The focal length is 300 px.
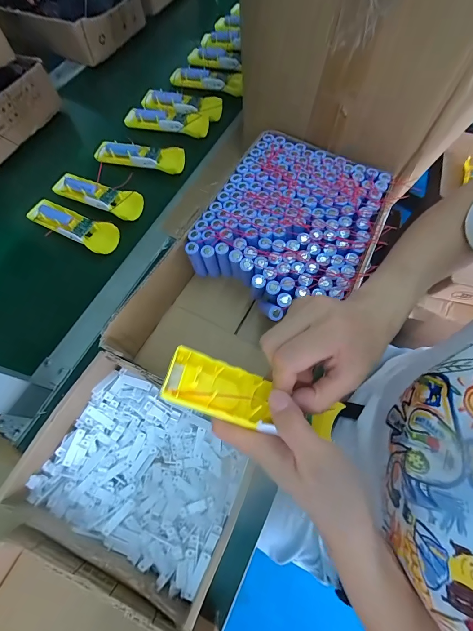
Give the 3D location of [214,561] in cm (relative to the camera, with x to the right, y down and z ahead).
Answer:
(-2.1, 23.3, 28.9)

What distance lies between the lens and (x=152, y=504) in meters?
0.335

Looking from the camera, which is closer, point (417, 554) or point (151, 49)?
point (417, 554)

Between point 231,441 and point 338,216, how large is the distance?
32.5cm

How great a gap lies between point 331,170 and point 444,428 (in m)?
0.368

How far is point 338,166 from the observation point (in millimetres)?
444

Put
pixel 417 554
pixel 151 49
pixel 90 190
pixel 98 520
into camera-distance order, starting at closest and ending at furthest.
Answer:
pixel 417 554 < pixel 98 520 < pixel 90 190 < pixel 151 49

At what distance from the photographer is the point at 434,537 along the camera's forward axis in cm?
20.9

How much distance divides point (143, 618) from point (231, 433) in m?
0.166

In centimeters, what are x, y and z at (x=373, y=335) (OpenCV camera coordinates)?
(10.7, 1.6, 23.4)

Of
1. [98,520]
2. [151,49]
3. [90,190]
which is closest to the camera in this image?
[98,520]

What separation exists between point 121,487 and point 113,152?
0.529 meters

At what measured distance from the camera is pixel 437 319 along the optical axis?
2.193 ft

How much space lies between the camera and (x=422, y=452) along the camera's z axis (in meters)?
0.239

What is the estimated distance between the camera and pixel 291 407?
0.708ft

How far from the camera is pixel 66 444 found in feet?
1.097

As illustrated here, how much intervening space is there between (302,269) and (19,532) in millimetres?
389

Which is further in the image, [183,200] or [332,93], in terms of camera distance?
[183,200]

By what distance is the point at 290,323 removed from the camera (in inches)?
8.99

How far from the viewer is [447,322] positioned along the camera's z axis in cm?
66.3

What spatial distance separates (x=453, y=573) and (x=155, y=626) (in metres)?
0.225

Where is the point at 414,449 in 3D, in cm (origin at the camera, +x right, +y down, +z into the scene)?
(14.5, 10.9, 24.4)

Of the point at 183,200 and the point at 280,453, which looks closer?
the point at 280,453
